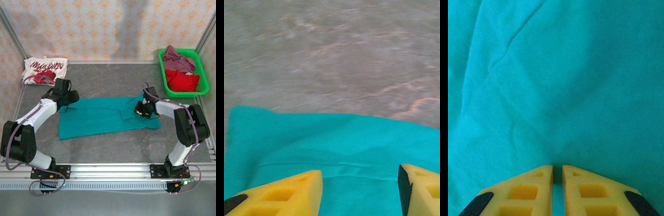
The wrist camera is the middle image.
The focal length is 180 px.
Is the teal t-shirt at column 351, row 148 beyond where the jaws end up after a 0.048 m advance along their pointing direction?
Yes

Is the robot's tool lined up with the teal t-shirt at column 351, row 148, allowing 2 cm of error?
No

